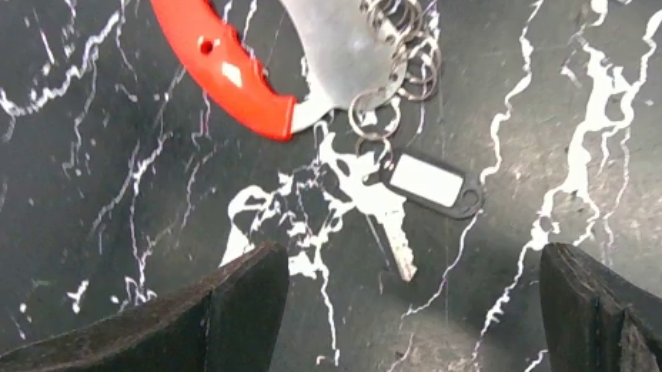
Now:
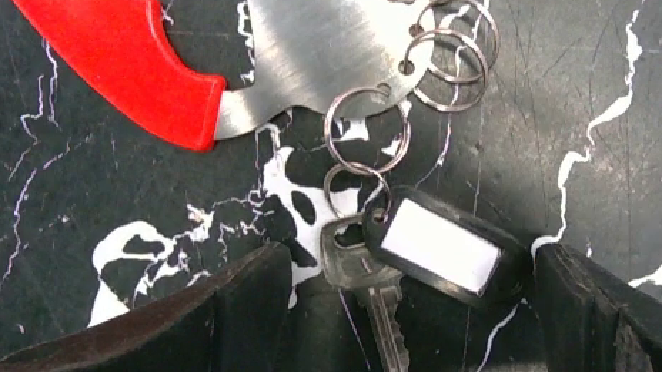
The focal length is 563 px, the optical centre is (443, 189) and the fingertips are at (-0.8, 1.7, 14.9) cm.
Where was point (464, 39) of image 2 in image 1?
[423, 58]
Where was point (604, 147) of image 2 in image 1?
[517, 109]
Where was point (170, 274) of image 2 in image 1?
[270, 216]
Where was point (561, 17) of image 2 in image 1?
[480, 39]
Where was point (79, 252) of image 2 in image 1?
[221, 208]
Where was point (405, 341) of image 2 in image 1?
[409, 244]
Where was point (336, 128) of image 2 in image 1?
[358, 118]
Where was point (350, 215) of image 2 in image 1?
[370, 168]
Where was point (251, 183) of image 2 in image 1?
[313, 156]
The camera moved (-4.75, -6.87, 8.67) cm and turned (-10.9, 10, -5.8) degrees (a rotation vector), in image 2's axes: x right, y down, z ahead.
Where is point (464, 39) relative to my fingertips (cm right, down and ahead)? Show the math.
In image 1: (423, 58)
Lens distortion: small
With the camera's turn undone = (423, 58) rotated by (10.9, -10, 5.8) degrees = (339, -73)
Parallax in x = 339 − 464 = -125 px
Pixels from centre = 339 − 443 = -104 px
Depth = (focal length × move right − pixels from centre × move ahead) ÷ parallax = (563 × (-4.75) − (-104) × 8.67) ÷ (-125) = (-2674.25 − (-901.68)) ÷ (-125) = -1772.57 ÷ (-125) = 14.2 cm
Right of the camera = (x − centre x) × depth ÷ focal length = (464 − 443) × 14.2 ÷ 563 = 0.5 cm
Down from the camera = (y − centre y) × depth ÷ focal length = (39 − 189) × 14.2 ÷ 563 = -3.8 cm
From the fingertips = (right, down, depth) − fingertips = (0.5, -3.8, 14.2) − (-0.8, 1.7, 14.9) = (1.3, -5.5, -0.7) cm
Between the fingers? no
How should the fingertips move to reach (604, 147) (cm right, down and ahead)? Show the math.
In image 1: (517, 109)
Lens distortion: small
With the camera's turn undone = (517, 109) rotated by (10.9, -10, 5.8) degrees = (433, 0)
Parallax in x = 433 − 604 = -171 px
Pixels from centre = 433 − 443 = -10 px
Depth = (focal length × move right − pixels from centre × move ahead) ÷ parallax = (563 × (-4.75) − (-10) × 8.67) ÷ (-171) = (-2674.25 − (-86.7)) ÷ (-171) = -2587.55 ÷ (-171) = 15.1 cm
Right of the camera = (x − centre x) × depth ÷ focal length = (604 − 443) × 15.1 ÷ 563 = 4.3 cm
Down from the camera = (y − centre y) × depth ÷ focal length = (147 − 189) × 15.1 ÷ 563 = -1.1 cm
From the fingertips = (right, down, depth) − fingertips = (4.3, -1.1, 15.1) − (-0.8, 1.7, 14.9) = (5.1, -2.8, 0.2) cm
Between the fingers? no
